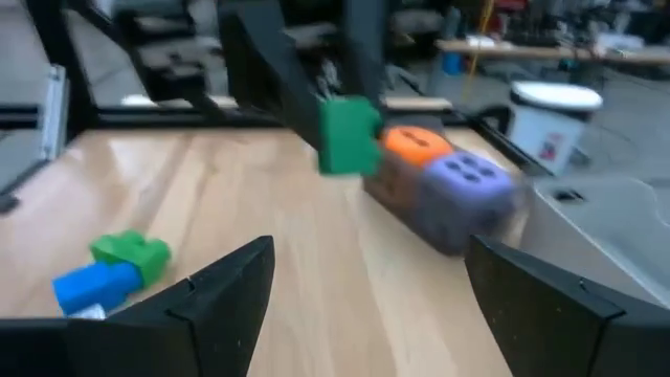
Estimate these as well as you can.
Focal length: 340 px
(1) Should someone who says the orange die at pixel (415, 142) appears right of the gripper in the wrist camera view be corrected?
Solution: no
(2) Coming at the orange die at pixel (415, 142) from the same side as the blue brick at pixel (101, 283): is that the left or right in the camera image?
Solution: left
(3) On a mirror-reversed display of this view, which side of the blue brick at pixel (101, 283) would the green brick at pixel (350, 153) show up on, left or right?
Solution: left
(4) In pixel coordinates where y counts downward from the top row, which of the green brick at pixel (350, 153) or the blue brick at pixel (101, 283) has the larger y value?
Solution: the blue brick
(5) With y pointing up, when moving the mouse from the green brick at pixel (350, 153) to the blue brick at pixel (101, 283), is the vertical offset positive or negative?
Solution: negative
